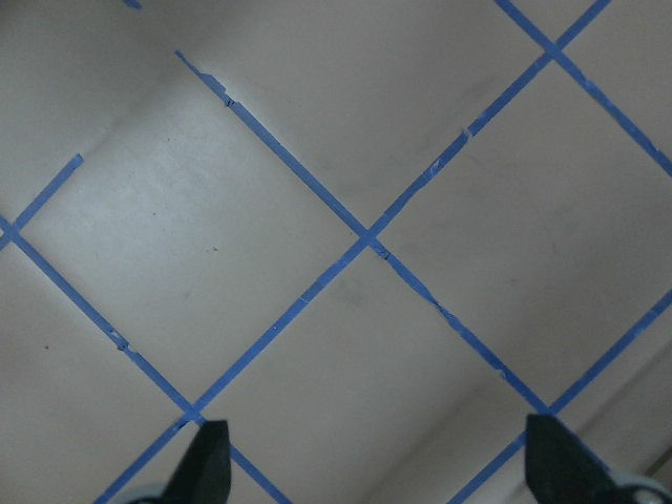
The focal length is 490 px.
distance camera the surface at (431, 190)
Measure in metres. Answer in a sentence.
In camera coordinates, the surface at (431, 190) has a depth of 0.452 metres.

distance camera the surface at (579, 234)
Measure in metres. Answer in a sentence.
In camera coordinates, the surface at (579, 234) has a depth of 0.448 metres.

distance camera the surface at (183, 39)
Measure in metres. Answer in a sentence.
In camera coordinates, the surface at (183, 39) has a depth of 0.456 metres.

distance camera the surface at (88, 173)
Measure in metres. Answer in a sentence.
In camera coordinates, the surface at (88, 173) has a depth of 0.465 metres.

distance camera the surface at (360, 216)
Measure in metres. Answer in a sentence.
In camera coordinates, the surface at (360, 216) has a depth of 0.456 metres.

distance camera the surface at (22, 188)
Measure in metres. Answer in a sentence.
In camera coordinates, the surface at (22, 188) has a depth of 0.468 metres.

